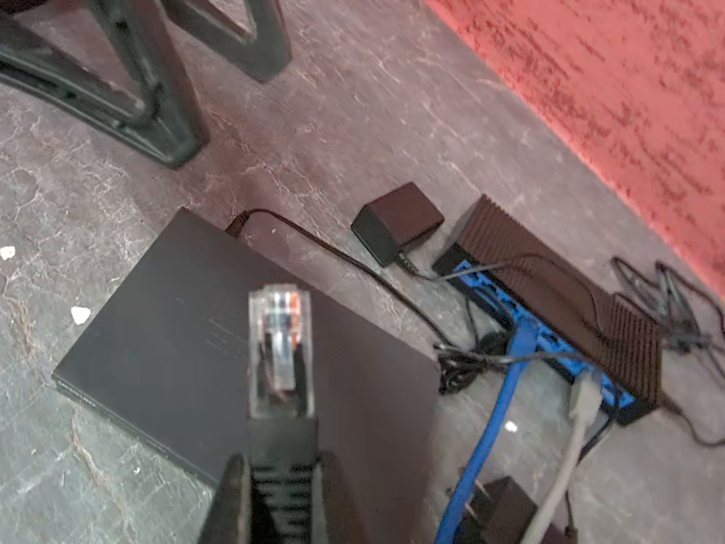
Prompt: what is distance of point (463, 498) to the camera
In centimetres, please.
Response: 24.6 cm

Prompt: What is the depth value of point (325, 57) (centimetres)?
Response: 43.1 cm

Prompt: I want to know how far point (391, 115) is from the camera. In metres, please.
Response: 0.426 m

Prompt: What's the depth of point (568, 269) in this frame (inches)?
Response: 14.6 in

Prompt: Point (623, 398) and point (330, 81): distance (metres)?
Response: 0.292 m

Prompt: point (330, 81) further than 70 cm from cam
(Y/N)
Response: N

